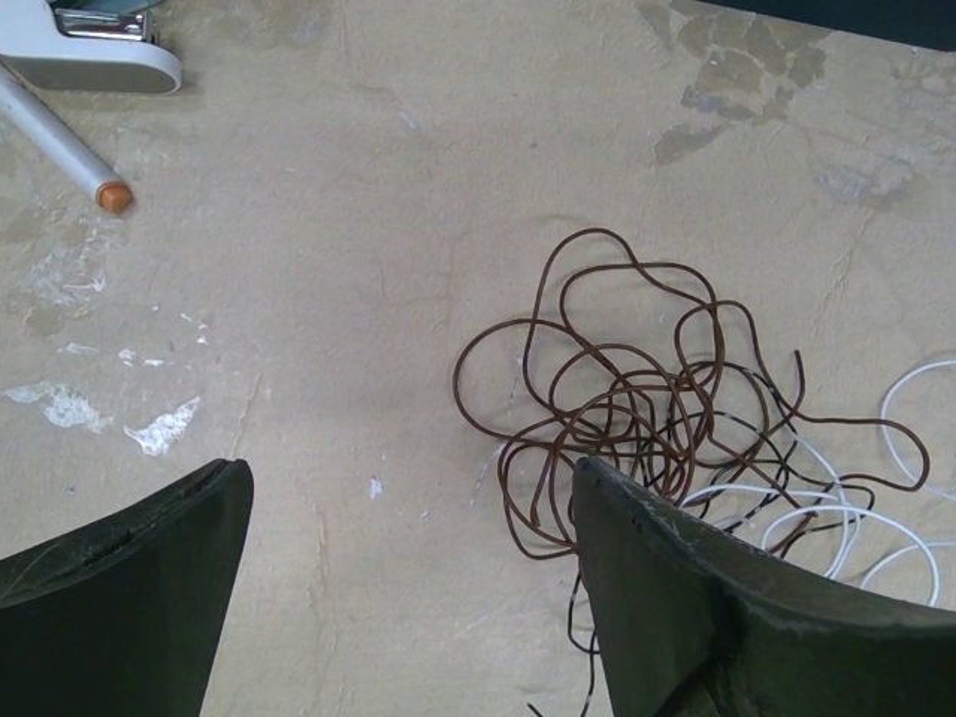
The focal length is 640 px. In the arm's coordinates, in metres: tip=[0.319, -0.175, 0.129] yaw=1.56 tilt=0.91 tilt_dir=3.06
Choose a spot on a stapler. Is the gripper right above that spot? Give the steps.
Stapler: pixel (75, 44)
Spot straight below the gripper: (397, 446)
Error right in the image ≈ -0.118 m
Error up in the image ≈ 0.145 m
Image right, in the arm's axes = (cos(yaw), sin(yaw)) = (cos(1.56), sin(1.56)) = (0.011, 1.000)
Image up, in the arm's axes = (-sin(yaw), cos(yaw)) = (-1.000, 0.011)
Move = error right × image right + error up × image up = -0.118 × (0.011, 1.000) + 0.145 × (-1.000, 0.011) = (-0.146, -0.116) m
Goal = tip + move = (0.319, -0.175) + (-0.146, -0.116) = (0.173, -0.291) m
Length of the move = √((-0.146)² + (-0.116)²) = 0.186 m
Lined up (within 0.02 m)? 0.186 ≥ 0.02, so no
